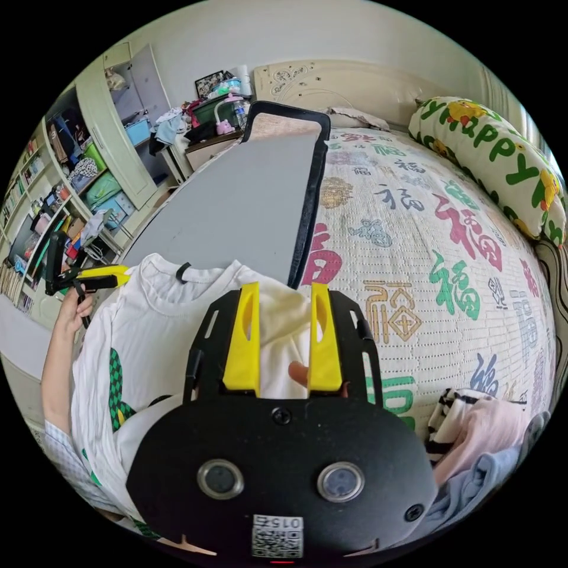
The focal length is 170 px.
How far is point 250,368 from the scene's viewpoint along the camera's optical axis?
64 mm

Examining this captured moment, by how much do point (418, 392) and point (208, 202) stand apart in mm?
519

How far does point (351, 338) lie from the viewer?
3.02 inches

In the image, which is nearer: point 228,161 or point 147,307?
point 147,307

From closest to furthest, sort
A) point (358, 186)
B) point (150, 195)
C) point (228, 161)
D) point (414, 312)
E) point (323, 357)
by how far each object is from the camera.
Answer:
point (323, 357) → point (414, 312) → point (358, 186) → point (228, 161) → point (150, 195)

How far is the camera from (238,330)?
0.080 meters

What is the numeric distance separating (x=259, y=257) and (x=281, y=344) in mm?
128

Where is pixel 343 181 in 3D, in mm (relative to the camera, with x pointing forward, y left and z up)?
(335, -138, 249)

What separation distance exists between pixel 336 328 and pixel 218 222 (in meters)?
0.308

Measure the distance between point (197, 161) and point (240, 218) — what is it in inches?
53.12

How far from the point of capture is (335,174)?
362 millimetres

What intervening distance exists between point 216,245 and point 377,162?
21.32 inches

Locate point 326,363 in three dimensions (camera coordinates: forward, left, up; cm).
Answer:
(6.6, -1.8, -3.2)

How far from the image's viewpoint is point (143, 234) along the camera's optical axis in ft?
1.172

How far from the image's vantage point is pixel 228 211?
0.315m

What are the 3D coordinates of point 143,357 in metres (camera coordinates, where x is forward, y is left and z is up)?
(0.173, 0.200, -0.099)

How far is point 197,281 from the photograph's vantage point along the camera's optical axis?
8.59 inches

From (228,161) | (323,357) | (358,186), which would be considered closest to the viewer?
(323,357)

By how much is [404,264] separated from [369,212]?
0.125 meters

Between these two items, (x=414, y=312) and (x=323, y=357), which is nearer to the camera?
(x=323, y=357)

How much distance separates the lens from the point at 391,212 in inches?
10.13

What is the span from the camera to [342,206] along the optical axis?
11.10 inches
